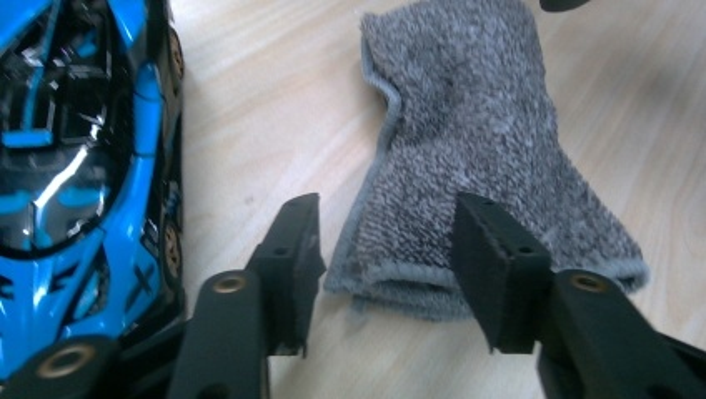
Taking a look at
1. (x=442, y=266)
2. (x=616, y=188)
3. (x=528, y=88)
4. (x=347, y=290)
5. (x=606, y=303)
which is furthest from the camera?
(x=616, y=188)

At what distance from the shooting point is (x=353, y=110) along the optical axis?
173 mm

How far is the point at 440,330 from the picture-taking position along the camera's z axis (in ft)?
0.437

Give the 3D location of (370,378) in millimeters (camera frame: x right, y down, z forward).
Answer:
(6, 61, 123)

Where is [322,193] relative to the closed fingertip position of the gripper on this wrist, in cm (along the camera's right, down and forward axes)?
(-2.2, -1.0, 3.7)

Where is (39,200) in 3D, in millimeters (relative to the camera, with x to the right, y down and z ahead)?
(-93, 0, 106)

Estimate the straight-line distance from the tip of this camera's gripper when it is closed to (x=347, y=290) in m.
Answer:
0.027

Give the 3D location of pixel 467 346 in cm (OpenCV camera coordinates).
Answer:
(4.2, 5.4, 13.3)

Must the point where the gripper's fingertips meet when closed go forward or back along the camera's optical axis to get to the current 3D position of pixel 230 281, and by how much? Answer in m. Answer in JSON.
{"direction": "back", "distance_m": 0.046}

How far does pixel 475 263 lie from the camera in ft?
0.264

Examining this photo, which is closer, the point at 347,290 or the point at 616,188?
the point at 347,290

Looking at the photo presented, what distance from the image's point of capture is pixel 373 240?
3.95 inches

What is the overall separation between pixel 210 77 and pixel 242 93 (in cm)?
1.7

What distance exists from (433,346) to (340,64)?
0.139m

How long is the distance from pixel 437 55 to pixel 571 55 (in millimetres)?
118

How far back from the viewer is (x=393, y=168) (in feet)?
0.409

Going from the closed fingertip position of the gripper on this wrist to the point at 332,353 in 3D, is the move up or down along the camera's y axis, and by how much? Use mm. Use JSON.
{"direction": "down", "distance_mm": 45}

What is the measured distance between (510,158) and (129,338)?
128 mm

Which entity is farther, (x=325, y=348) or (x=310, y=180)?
(x=310, y=180)

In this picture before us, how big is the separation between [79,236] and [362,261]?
84 mm

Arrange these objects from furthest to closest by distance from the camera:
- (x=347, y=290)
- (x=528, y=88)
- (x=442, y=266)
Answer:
(x=528, y=88) → (x=347, y=290) → (x=442, y=266)

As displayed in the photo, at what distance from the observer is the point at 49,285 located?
3.97 inches

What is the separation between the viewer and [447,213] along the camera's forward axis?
107mm

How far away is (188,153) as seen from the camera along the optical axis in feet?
0.488

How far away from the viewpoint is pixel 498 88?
139 mm

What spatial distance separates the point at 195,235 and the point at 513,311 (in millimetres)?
111
